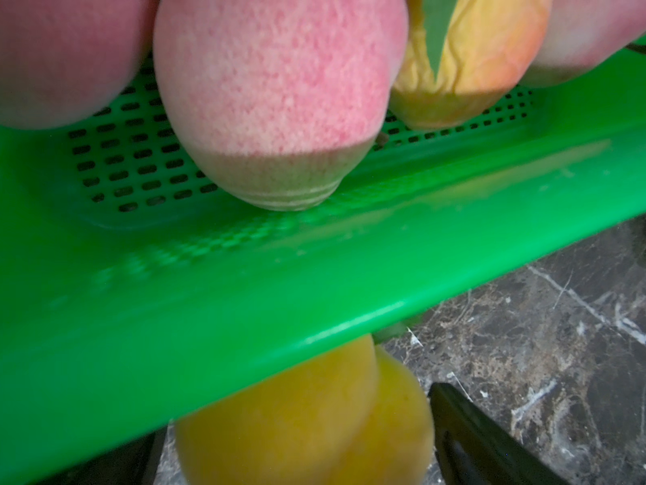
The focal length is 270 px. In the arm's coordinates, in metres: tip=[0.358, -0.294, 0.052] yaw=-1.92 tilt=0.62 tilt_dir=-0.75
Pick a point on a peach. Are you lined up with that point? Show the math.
Peach: pixel (277, 74)
Going straight down, the gripper lands at: (297, 395)
Offset right in the picture ≈ -0.016 m
Offset up in the picture ≈ 0.082 m
Picture right, in the arm's axes = (cos(yaw), sin(yaw)) = (cos(-1.92), sin(-1.92)) = (-0.342, -0.940)
Picture up, in the arm's axes = (-sin(yaw), cos(yaw)) = (0.940, -0.342)
Move = offset right * picture right + offset up * picture up = -0.016 * (-0.342, -0.940) + 0.082 * (0.940, -0.342) = (0.083, -0.013) m
Target = tip + move = (0.358, -0.294) + (0.083, -0.013) = (0.441, -0.307) m
Distance to move = sqrt(0.083^2 + (-0.013)^2) = 0.084 m
Lined up (within 0.02 m)? 0.084 >= 0.02, so no
